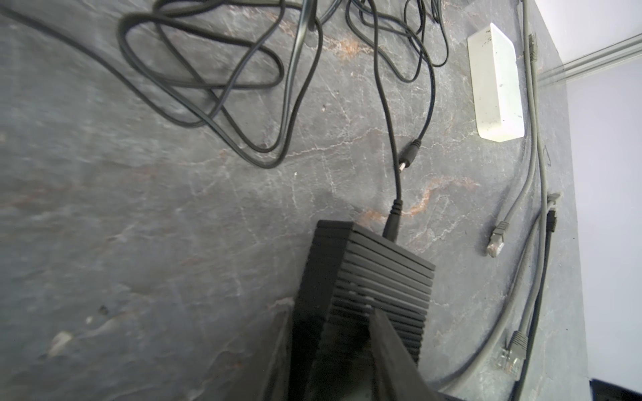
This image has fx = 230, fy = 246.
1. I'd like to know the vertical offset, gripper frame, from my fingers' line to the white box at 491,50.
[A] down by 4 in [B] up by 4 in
B
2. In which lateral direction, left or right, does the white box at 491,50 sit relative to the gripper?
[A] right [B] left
A
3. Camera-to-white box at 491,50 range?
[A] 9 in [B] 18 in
A
